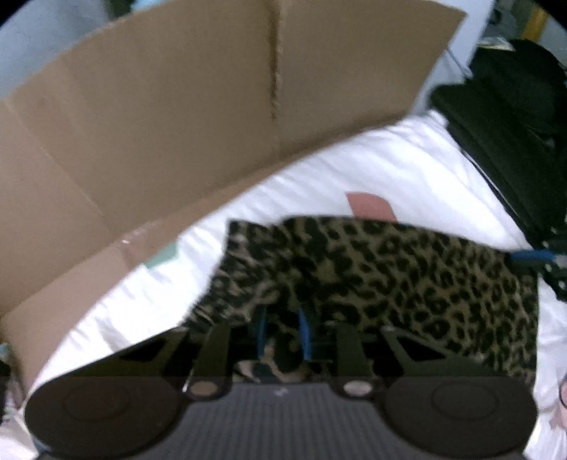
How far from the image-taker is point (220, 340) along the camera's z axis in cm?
8.5

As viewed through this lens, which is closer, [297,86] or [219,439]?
[219,439]

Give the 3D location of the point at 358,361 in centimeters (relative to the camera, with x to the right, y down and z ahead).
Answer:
(2.2, 3.5, 7.1)

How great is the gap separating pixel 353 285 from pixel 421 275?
0.072 m

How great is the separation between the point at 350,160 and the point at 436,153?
5.53 inches

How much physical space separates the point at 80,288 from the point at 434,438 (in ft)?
1.226

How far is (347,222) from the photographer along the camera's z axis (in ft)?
0.797

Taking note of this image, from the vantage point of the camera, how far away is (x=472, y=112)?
321 mm

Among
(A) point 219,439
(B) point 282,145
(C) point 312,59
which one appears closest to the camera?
(A) point 219,439

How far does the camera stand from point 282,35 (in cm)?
16.1

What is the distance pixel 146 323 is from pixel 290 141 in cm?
25.7

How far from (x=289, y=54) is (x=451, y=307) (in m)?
0.274

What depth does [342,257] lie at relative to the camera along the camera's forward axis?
0.231 meters

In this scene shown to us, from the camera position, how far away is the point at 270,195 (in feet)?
0.923

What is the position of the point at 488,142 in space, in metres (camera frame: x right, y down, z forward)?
(0.332, -0.167, 0.307)

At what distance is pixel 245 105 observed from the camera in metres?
0.224

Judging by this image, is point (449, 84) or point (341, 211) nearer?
point (341, 211)

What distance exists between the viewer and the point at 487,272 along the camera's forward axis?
0.756 feet

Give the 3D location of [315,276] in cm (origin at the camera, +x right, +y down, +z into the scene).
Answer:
(2.7, 2.8, 22.6)

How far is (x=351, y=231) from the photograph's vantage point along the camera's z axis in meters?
0.239

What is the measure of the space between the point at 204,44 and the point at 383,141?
0.246m

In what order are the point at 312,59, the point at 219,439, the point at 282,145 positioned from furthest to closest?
the point at 282,145 → the point at 312,59 → the point at 219,439

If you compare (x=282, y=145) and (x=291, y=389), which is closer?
(x=291, y=389)
